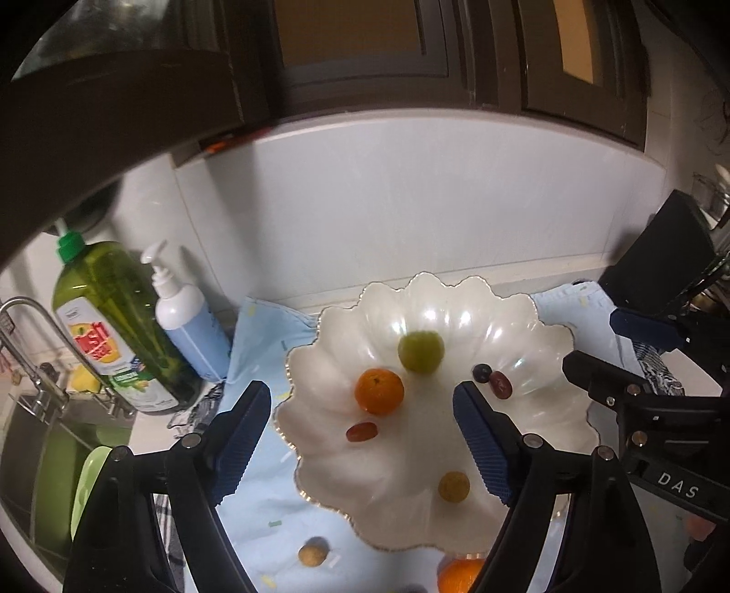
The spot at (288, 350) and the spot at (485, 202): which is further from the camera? the spot at (288, 350)
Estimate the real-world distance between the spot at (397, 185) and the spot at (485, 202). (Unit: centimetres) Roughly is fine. approximately 11 cm
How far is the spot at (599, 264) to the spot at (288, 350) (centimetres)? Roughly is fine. approximately 51 cm
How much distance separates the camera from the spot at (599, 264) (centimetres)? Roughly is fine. approximately 35 cm
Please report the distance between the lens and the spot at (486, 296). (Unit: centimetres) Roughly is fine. approximately 30 cm
